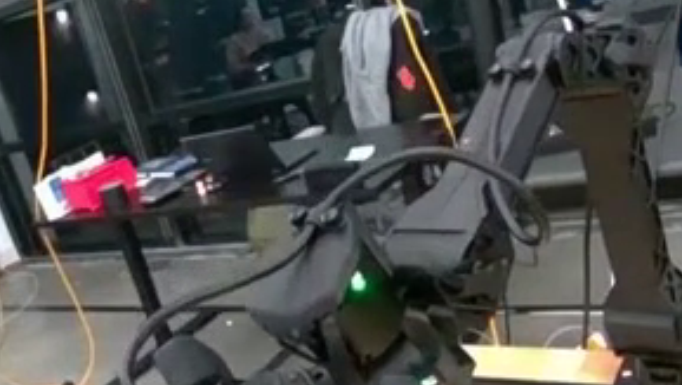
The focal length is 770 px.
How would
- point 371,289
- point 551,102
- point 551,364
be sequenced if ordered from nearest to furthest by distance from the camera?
point 371,289, point 551,102, point 551,364

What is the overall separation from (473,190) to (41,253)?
528.6 cm

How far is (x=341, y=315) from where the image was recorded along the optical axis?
1.315 ft

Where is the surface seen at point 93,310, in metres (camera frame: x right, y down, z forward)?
(-1.349, 0.639, 3.997)

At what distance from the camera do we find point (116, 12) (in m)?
4.318

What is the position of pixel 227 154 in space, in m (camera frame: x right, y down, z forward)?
(-0.388, -0.124, 2.586)

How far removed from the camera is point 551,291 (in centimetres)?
293.1

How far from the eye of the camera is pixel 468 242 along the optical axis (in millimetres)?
454

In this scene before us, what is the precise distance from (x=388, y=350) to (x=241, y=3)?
12.418 ft

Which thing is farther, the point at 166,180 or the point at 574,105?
the point at 166,180

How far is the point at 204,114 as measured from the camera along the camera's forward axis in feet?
13.927

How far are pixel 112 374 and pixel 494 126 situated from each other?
3009mm

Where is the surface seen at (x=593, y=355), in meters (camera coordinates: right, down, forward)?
(0.300, 0.197, 0.937)

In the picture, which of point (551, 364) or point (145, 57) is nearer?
point (551, 364)

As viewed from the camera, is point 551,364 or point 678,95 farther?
point 678,95

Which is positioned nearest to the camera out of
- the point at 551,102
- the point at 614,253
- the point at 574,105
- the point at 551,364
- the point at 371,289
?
the point at 371,289

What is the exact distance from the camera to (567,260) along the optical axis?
3.185 m

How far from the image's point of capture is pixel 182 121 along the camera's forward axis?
4.318m

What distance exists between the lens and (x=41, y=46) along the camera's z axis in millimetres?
4520

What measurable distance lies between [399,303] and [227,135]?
217.8cm

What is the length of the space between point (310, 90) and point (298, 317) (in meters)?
3.417

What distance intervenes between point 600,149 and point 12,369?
3490 millimetres

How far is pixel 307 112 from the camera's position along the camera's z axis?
13.137ft
